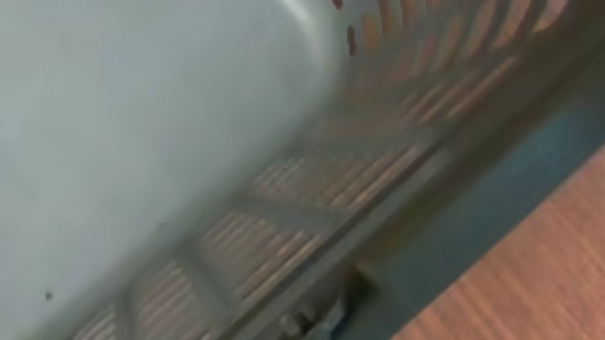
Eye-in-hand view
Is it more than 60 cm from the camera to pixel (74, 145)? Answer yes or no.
No.
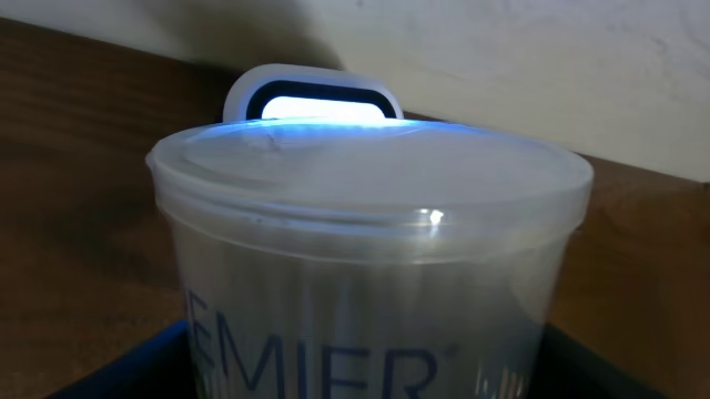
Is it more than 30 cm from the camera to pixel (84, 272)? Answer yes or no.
No.
